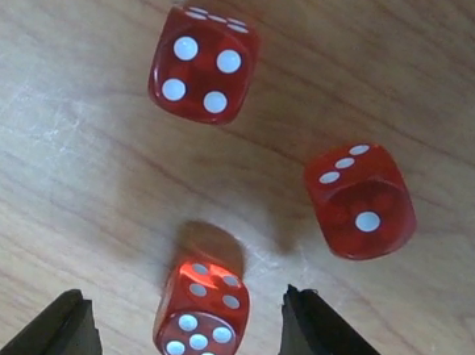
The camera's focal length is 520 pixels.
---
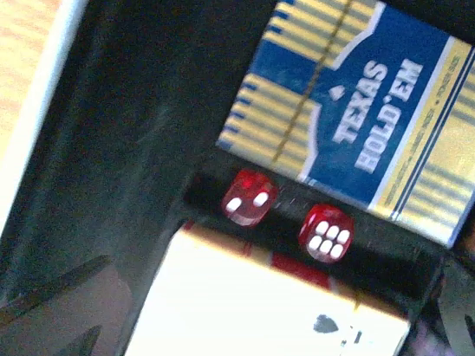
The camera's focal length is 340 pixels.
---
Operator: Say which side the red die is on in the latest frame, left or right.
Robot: right
